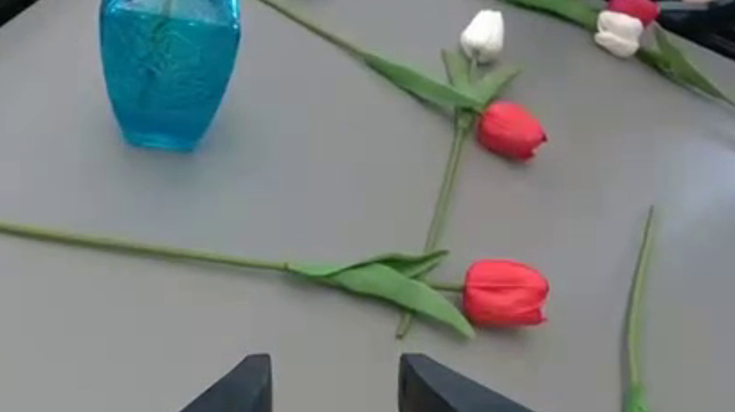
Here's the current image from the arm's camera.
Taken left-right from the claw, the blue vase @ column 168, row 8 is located 6.4 cm to the left.
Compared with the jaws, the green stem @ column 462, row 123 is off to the right.
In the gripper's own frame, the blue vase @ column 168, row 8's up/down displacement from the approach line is 8.6 cm up.
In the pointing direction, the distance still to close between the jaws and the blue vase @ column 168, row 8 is 19.9 cm.
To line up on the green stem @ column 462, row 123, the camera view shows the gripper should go up.
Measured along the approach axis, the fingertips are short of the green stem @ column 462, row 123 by 34.3 cm.
